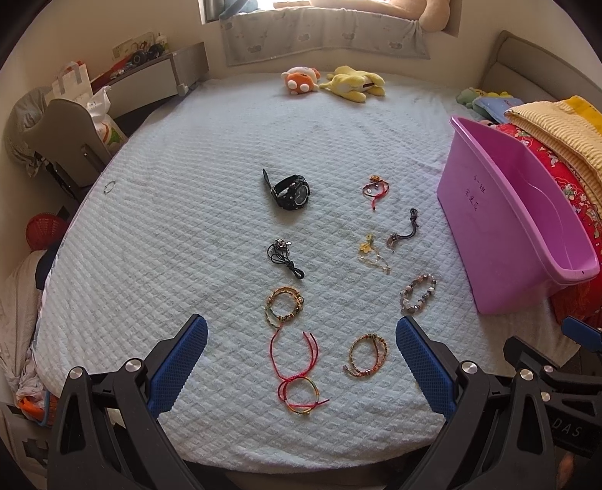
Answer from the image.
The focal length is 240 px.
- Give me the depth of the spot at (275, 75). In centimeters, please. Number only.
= 98.6
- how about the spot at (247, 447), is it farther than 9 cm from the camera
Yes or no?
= Yes
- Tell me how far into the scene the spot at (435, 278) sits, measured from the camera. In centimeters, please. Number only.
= 34.8
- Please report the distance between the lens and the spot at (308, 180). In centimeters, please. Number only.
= 47.9
